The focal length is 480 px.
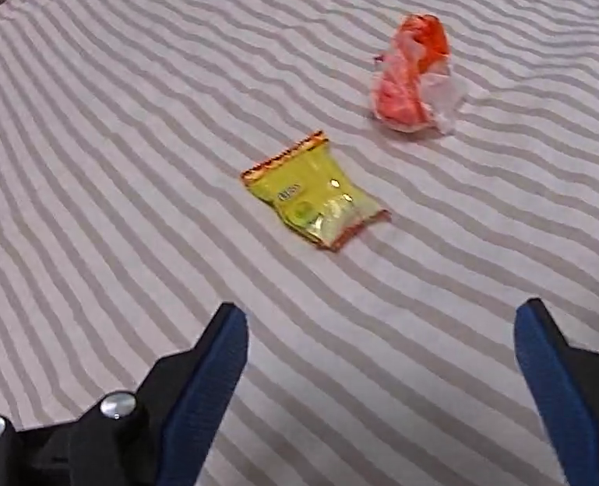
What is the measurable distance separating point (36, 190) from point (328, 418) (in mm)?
323

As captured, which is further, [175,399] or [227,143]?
[227,143]

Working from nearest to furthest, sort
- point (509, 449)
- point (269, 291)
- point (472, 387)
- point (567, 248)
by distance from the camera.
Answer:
point (509, 449), point (472, 387), point (567, 248), point (269, 291)

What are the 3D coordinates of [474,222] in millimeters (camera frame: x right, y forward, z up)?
(110, 288, 12)

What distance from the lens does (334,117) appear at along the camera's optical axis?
373mm

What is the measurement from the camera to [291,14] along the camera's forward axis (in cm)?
45.6

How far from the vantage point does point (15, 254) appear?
0.36 meters

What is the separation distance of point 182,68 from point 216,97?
6.8 centimetres

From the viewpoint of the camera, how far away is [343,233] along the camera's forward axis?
304 mm

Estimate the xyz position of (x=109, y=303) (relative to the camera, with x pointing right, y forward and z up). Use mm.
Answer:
(-134, 317, -45)

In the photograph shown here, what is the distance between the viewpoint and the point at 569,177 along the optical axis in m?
0.28

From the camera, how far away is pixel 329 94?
38.9 cm

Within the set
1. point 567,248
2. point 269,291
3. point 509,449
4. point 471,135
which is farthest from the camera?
point 471,135

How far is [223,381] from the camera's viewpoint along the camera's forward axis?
0.10 m

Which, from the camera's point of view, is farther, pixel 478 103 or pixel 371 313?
pixel 478 103

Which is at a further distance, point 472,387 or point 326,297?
point 326,297

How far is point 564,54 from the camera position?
0.35m

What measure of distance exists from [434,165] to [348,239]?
83mm

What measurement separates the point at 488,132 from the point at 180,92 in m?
0.27

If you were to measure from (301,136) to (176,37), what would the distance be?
0.22 metres

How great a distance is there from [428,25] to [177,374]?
328 mm

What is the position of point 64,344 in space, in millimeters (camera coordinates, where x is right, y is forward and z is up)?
(-169, 308, -75)

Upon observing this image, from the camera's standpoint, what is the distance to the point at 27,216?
376 millimetres
